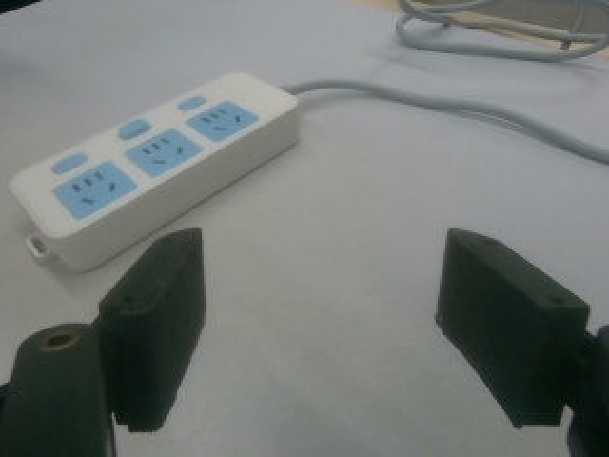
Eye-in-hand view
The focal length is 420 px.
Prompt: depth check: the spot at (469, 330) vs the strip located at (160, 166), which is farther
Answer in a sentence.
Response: Between the spot at (469, 330) and the strip located at (160, 166), the one lying at greater depth is the strip located at (160, 166).

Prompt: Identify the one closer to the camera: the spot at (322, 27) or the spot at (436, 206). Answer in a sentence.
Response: Of the spot at (322, 27) and the spot at (436, 206), nearest the camera position is the spot at (436, 206).

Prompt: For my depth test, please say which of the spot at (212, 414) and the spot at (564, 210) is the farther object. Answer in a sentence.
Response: Between the spot at (212, 414) and the spot at (564, 210), the object deeper in the scene is the spot at (564, 210).

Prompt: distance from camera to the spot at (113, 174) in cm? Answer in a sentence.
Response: Relative to the camera, the spot at (113, 174) sits at a depth of 21.7cm.

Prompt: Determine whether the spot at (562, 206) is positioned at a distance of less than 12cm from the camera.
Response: No.

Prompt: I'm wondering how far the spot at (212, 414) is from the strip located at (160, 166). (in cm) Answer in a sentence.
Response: In the real scene, the strip located at (160, 166) and the spot at (212, 414) are separated by 12.9cm, point to point.

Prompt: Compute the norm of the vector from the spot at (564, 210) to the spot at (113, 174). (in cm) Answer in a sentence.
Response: The Euclidean distance from the spot at (564, 210) to the spot at (113, 174) measures 24.6cm.

